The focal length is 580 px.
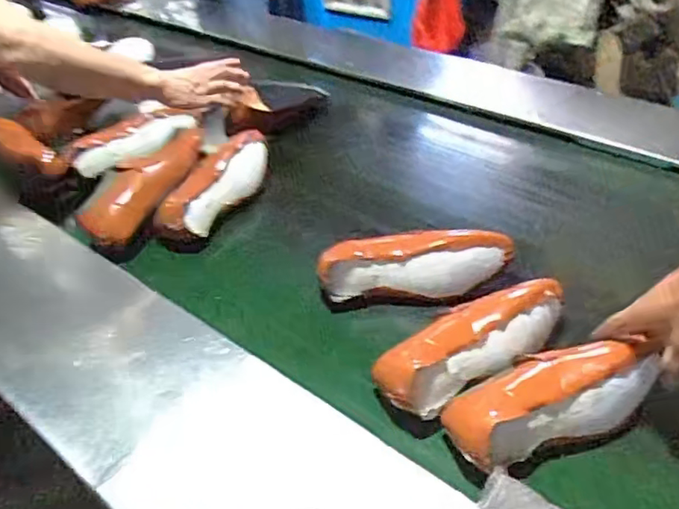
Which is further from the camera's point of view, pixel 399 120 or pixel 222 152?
pixel 399 120

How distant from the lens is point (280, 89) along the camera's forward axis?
4.232 feet

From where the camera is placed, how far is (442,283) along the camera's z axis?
0.81 m

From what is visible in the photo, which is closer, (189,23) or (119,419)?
(119,419)

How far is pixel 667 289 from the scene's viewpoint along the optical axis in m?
0.56

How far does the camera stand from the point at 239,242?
3.212ft

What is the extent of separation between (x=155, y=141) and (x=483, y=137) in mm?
647

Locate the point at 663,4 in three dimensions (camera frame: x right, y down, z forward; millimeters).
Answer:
(717, -554, 1293)

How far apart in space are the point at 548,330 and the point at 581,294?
0.30 meters

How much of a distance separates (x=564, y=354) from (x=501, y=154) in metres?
0.57

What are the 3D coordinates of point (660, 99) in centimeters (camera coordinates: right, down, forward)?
(76.4, -36.8, 138.9)

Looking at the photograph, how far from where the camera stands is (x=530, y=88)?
1373mm

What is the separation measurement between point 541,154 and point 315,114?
0.47m

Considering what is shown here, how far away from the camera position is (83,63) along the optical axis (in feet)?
2.89

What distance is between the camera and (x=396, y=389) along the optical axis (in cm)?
66.5

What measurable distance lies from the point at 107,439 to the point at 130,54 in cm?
115.8

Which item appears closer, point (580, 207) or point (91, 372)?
point (91, 372)

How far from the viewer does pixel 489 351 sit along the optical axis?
2.242 feet

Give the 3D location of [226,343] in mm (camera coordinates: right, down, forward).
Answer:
(-144, 114, 744)

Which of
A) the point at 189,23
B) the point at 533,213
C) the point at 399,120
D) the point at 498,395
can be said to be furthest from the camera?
the point at 189,23

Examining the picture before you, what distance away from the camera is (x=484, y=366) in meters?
0.68

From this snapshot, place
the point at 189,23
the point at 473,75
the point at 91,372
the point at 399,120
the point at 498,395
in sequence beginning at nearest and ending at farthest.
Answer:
the point at 498,395 < the point at 91,372 < the point at 399,120 < the point at 473,75 < the point at 189,23

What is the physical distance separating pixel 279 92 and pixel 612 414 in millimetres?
939
